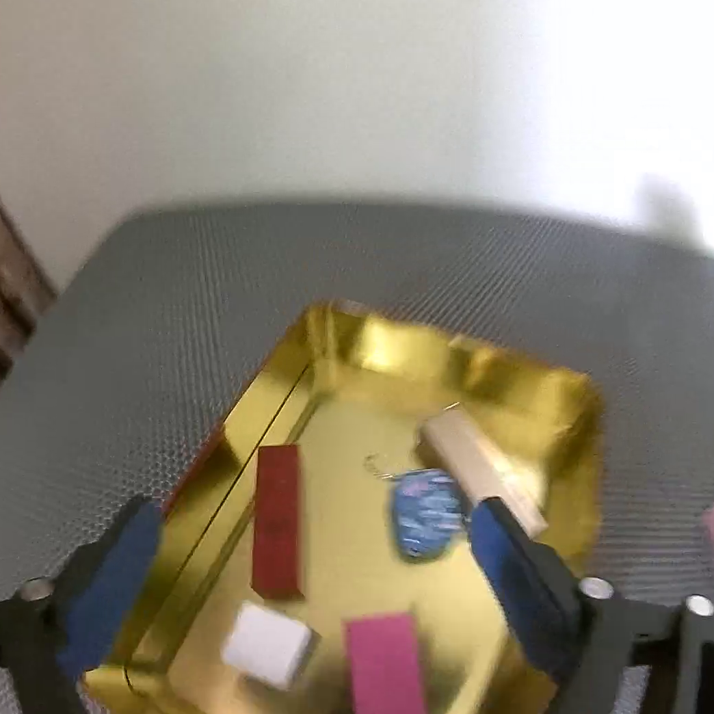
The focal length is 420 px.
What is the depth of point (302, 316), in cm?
24.9
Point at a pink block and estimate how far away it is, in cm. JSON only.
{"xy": [381, 648], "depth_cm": 16.4}
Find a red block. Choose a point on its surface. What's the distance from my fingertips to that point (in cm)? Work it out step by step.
Where the fingertips would meet: pixel (318, 492), depth ≈ 13.1 cm
Red block: pixel (275, 570), depth ≈ 18.9 cm
Ahead = object depth - fingertip depth = 18.9 - 13.1 = 5.8 cm
Right of the fingertips ≈ -2.1 cm
Down from the fingertips ≈ 5.6 cm
Total distance = √(ahead² + right² + down²) = √(5.8² + (-2.1)² + 5.6²) = 8.3 cm
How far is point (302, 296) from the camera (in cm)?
33.9
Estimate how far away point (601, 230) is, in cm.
35.7
